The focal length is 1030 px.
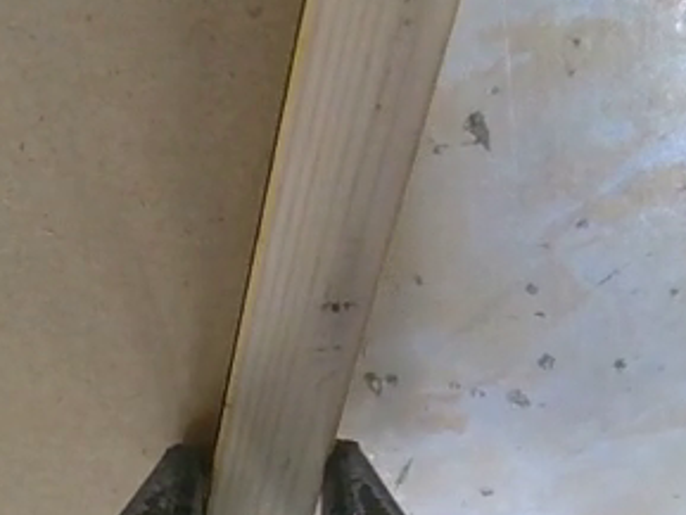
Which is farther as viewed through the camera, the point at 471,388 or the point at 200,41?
the point at 471,388

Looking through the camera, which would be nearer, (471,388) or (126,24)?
(126,24)

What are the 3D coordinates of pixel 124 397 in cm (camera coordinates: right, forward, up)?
(-3.3, 15.1, -2.1)

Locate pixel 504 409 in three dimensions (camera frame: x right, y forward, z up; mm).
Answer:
(24, 151, -22)

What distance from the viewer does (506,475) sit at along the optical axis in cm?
15.8

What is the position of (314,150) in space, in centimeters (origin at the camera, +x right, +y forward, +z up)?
(-0.4, 12.7, 1.3)

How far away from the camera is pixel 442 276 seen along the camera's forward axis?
0.14 metres

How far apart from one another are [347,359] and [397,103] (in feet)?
0.12

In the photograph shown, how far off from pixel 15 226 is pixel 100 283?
14 mm

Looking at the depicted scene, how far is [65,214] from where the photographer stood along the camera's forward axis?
13.7cm

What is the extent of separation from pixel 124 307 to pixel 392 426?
4.4 centimetres

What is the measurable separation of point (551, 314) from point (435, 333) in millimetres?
16

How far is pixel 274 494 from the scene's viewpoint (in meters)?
0.15

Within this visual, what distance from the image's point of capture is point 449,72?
0.417 ft

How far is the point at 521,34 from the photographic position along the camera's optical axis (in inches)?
4.89

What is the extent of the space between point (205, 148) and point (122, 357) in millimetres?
37

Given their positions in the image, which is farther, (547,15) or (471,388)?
(471,388)

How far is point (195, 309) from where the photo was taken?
5.63 inches

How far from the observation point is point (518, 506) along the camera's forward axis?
0.527 feet

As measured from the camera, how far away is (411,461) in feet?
0.52

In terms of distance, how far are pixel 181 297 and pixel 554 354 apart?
0.174 feet
